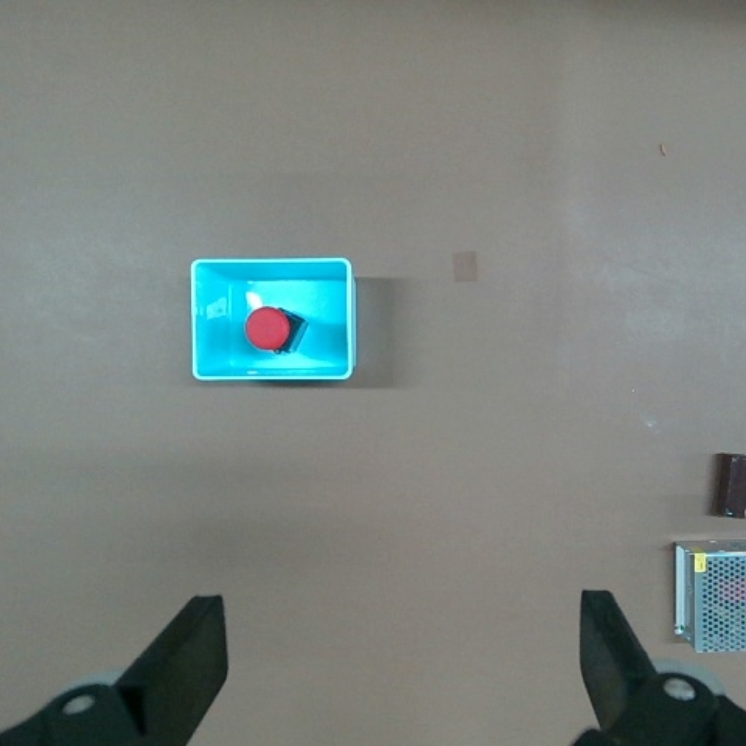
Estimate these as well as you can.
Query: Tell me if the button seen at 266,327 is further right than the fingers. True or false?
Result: False
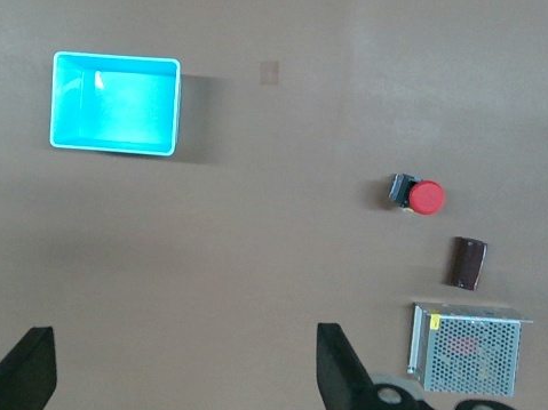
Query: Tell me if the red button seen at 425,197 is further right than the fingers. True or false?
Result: True
